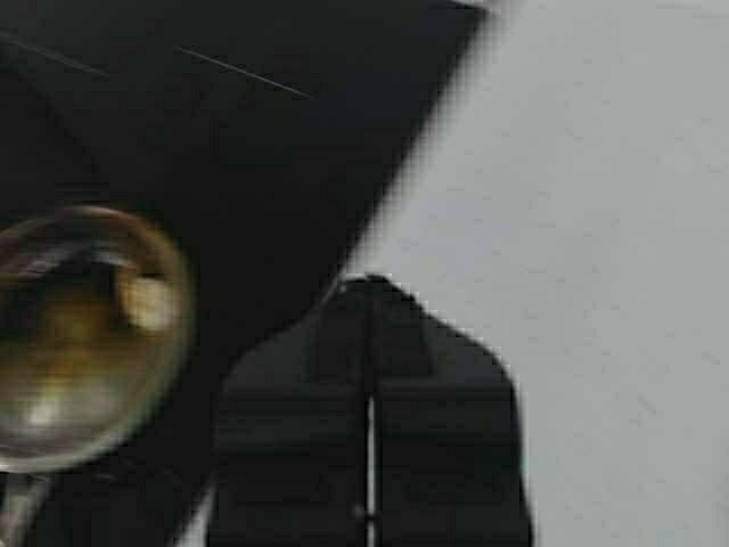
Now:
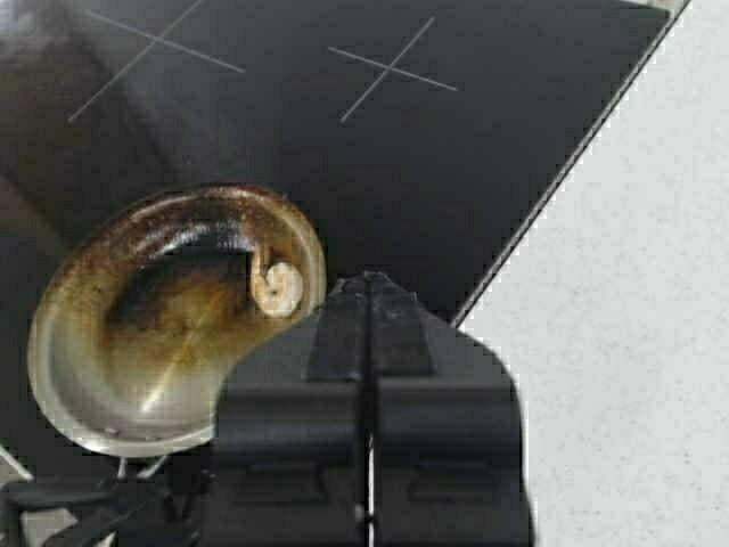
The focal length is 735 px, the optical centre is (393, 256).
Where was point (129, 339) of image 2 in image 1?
[10, 357]
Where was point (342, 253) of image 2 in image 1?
[204, 262]
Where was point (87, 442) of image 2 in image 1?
out of view
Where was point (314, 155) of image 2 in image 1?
[174, 162]
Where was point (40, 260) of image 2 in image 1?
out of view
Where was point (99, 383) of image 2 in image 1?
out of view
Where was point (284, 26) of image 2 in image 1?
[138, 21]
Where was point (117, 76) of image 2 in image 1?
out of view
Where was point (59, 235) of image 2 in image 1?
out of view
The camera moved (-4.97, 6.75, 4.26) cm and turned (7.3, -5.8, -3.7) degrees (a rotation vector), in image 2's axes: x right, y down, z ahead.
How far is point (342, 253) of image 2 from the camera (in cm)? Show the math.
Same point in image 1: (204, 262)
Lens distortion: small
Without the rotation = (204, 262) rotated by (-7.3, 5.8, 3.7) degrees = (277, 345)
Parallax in y = 345 - 253 = 92 px
Pixels from centre = 345 - 256 = 89 px
Depth = (focal length · move down - pixels from centre · move ahead) / parallax = (735 · 6.75 - 89 · 4.26) / 92 = (4961.25 - 379.14) / 92 = 4582.11 / 92 = 49.8 cm
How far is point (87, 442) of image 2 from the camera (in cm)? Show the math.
Same point in image 1: out of view, so can't triangulate
Estimated depth ≈ 41.3 cm
